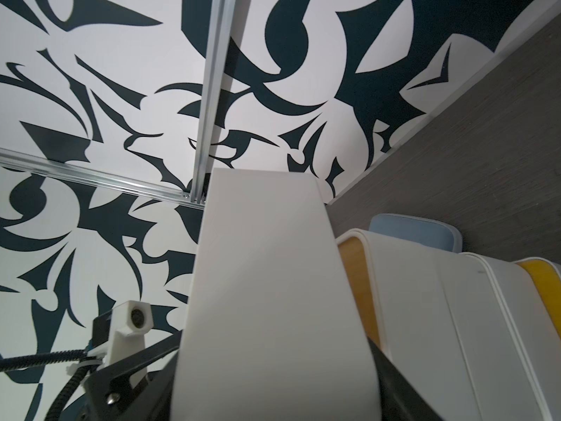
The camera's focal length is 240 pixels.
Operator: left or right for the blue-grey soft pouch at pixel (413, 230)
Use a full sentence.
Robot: Relative to the end effector, the blue-grey soft pouch at pixel (413, 230) falls on the right.
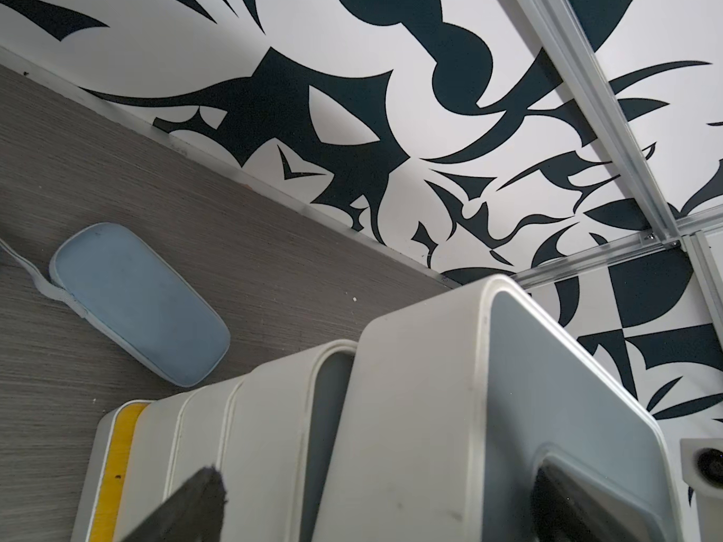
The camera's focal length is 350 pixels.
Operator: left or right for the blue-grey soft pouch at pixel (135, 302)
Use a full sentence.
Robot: Relative to the end effector, the blue-grey soft pouch at pixel (135, 302) falls on the left.
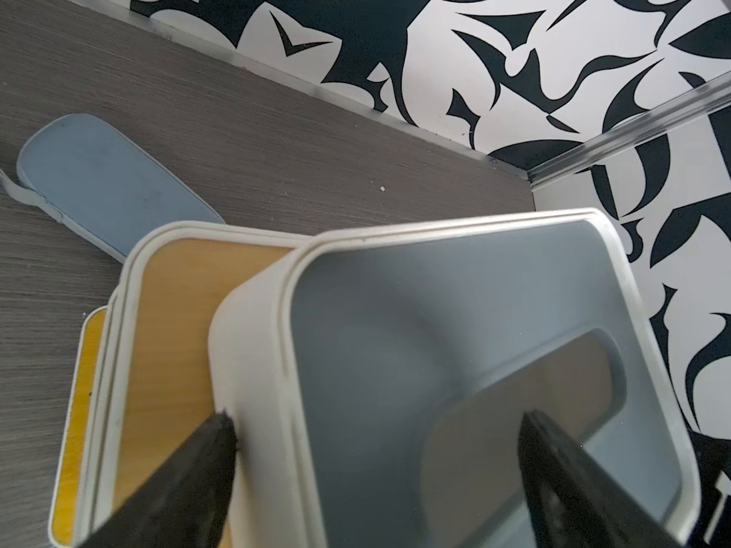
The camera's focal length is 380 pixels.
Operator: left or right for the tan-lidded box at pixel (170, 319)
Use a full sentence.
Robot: Relative to the end effector, the tan-lidded box at pixel (170, 319) falls on the left.
